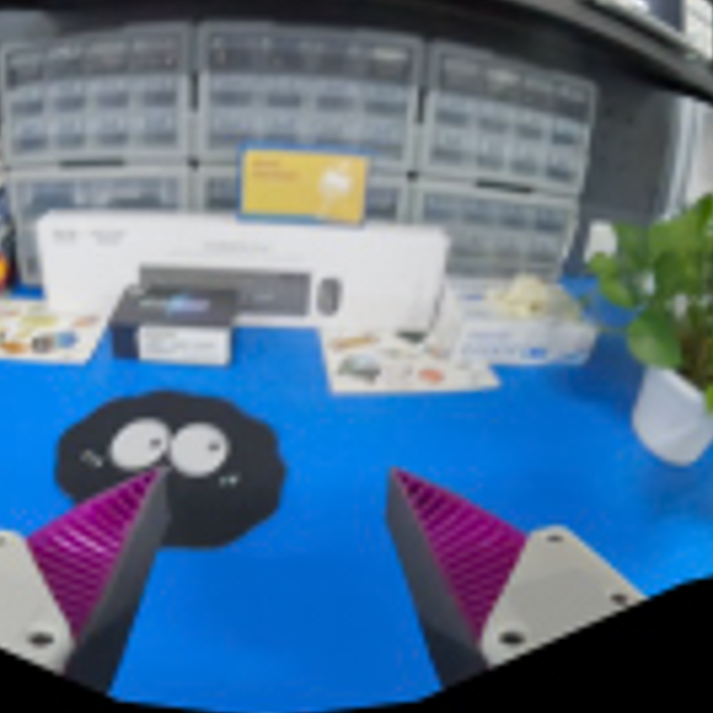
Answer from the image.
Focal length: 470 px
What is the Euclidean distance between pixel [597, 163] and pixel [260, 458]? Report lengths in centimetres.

About 82.9 centimetres.

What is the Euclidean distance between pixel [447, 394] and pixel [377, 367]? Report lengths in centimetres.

About 9.2 centimetres.

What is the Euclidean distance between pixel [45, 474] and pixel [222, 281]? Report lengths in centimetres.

About 32.6 centimetres.

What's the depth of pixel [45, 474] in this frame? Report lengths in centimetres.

The camera is 35.0 centimetres from pixel [45, 474].

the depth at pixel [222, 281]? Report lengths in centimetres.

The depth is 57.3 centimetres.

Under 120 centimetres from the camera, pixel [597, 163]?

Yes

